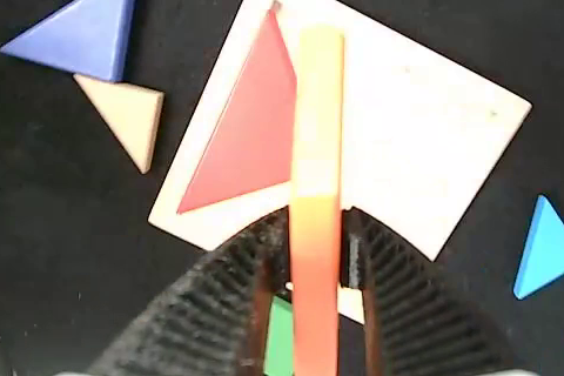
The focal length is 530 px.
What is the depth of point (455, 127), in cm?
23.0
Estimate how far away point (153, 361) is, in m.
0.082
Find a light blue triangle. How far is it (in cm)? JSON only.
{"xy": [550, 248], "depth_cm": 23.6}
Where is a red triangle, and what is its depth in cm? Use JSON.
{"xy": [254, 125], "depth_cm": 22.8}
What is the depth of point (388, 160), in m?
0.235
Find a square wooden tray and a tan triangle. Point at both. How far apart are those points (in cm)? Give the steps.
Square wooden tray: at (448, 138), depth ≈ 23.1 cm
Tan triangle: at (128, 116), depth ≈ 22.6 cm
Gap in the image plane ≈ 13.6 cm
Depth gap = 23.1 − 22.6 = 0.5 cm
Total distance = √(gap in the image plane² + depth gap²) = √(13.6² + 0.5²) = 13.6 cm
